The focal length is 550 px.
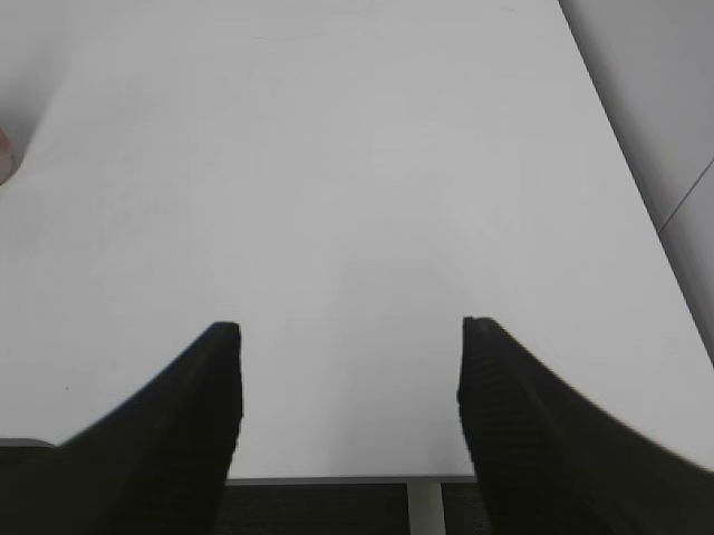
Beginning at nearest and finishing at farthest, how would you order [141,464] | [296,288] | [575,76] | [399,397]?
[141,464], [399,397], [296,288], [575,76]

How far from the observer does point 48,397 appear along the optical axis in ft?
1.139

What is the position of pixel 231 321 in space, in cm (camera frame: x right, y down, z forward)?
(-8.9, 5.2, 37.9)

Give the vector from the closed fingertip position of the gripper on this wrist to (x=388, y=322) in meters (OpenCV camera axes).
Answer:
(0.021, 0.027, 0.260)

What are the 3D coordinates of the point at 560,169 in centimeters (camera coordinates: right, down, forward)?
(17.0, -6.5, 46.6)

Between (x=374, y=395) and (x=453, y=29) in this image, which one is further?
(x=453, y=29)

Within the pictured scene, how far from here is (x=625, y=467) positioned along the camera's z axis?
0.068 meters

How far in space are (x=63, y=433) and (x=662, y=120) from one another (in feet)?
1.704

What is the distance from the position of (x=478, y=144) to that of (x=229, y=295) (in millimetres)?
251

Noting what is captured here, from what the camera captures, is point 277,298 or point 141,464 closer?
point 141,464

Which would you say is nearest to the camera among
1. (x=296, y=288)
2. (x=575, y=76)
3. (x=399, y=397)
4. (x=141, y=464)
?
(x=141, y=464)

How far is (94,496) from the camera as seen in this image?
0.062 m

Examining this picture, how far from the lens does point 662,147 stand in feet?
1.586

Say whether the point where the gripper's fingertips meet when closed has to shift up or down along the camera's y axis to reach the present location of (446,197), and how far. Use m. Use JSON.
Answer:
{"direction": "up", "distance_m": 0.066}

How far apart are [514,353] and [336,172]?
0.372 meters

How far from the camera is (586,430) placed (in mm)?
77

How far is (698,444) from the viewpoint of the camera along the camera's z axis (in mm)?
340

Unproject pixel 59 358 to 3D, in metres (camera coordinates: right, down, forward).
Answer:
(-0.197, 0.073, 0.362)

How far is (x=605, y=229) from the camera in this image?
432 millimetres

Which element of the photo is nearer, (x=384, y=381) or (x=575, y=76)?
(x=384, y=381)

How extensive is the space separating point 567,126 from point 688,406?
257 mm

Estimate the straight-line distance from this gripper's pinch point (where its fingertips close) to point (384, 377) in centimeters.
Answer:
24.6

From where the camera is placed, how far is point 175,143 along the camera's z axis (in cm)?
47.6

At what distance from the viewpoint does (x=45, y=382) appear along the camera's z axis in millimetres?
352

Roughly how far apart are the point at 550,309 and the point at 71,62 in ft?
1.609

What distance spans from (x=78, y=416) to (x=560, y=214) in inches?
14.63

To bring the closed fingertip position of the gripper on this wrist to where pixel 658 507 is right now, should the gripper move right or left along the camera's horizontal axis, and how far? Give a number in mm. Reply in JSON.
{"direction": "right", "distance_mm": 33}
